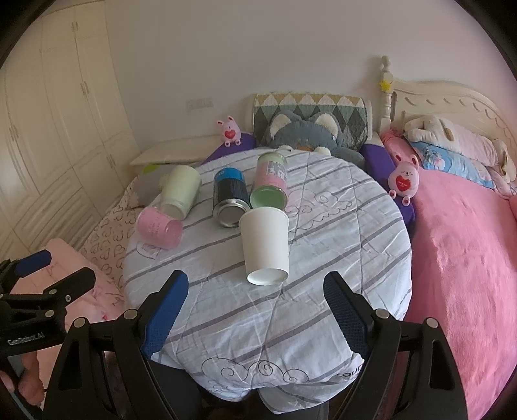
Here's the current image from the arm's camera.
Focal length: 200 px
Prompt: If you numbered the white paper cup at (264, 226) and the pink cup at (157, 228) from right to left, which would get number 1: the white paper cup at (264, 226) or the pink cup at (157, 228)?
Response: the white paper cup

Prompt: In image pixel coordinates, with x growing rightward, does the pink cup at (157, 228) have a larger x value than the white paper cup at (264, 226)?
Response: no

